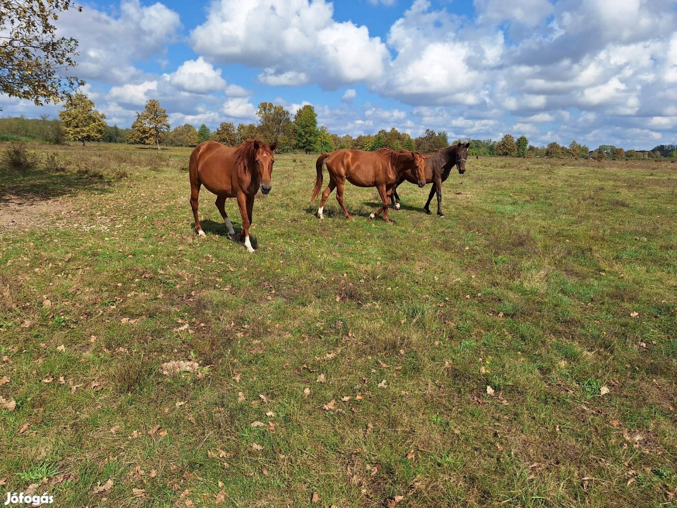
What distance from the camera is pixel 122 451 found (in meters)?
3.35

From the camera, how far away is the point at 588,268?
28.7 ft

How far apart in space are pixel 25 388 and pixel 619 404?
7.80 meters

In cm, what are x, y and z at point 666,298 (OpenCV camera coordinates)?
(732, 100, 700)

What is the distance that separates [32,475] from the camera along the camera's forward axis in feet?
9.87

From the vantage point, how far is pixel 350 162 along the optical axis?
12578mm

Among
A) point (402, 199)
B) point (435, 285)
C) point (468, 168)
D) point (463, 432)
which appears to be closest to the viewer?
point (463, 432)

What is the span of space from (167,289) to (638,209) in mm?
21004

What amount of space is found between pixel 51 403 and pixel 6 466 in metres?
0.83

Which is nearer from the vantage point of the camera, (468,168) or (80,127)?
(468,168)

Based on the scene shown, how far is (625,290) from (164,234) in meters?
12.6

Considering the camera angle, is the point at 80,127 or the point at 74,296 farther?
the point at 80,127

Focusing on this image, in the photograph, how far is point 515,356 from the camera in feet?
16.9

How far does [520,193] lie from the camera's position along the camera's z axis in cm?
2122

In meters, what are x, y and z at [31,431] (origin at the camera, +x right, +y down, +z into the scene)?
(-3.41, 1.97, 3.48)

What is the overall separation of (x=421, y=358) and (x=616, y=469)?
2.42 metres

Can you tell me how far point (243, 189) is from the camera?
27.9ft

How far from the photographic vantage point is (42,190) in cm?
1445

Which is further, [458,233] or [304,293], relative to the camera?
[458,233]

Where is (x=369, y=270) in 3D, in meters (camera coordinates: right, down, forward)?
(0.80, 0.43, 8.12)

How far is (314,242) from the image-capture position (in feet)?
32.7

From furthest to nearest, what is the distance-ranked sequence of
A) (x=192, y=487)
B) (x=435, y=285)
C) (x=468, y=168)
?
(x=468, y=168)
(x=435, y=285)
(x=192, y=487)

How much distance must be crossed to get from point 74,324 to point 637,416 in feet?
27.8
